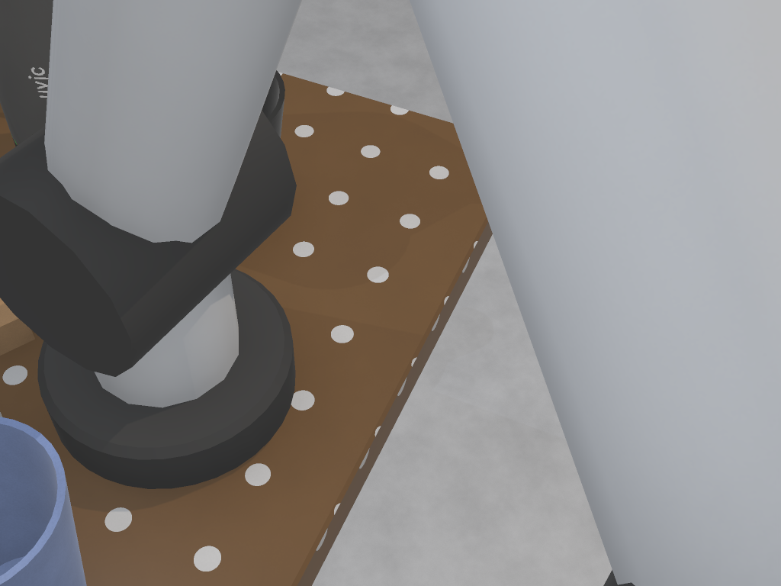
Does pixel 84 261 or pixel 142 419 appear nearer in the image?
pixel 84 261

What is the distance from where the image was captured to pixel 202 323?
0.435 m

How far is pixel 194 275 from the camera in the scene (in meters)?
0.389

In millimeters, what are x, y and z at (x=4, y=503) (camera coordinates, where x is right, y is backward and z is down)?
(-165, -418, 90)

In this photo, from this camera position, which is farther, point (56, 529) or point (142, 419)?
point (142, 419)

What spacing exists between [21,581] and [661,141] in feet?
0.985

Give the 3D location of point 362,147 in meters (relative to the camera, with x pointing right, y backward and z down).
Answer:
(-0.018, -0.641, -0.096)

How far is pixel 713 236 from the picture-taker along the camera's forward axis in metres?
0.136

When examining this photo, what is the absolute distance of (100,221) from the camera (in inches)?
14.01

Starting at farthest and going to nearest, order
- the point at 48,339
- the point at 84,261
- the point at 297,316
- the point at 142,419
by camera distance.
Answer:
the point at 297,316, the point at 142,419, the point at 48,339, the point at 84,261

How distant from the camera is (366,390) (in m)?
0.514

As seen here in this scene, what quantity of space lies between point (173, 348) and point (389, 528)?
0.841 m

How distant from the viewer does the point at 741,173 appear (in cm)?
13.4

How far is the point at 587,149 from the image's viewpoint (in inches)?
5.53

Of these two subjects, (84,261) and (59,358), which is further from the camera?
(59,358)

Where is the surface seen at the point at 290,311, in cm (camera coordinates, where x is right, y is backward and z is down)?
(-5.6, -54.8, 1.1)

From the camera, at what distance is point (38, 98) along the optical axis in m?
0.528

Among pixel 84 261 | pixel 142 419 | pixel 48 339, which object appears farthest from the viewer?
pixel 142 419

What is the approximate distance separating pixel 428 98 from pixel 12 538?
1.454 m

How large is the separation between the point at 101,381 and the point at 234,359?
0.064 meters

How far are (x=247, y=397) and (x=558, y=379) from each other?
0.317 meters

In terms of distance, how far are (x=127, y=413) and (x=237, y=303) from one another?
0.270ft

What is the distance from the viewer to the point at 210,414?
18.12 inches
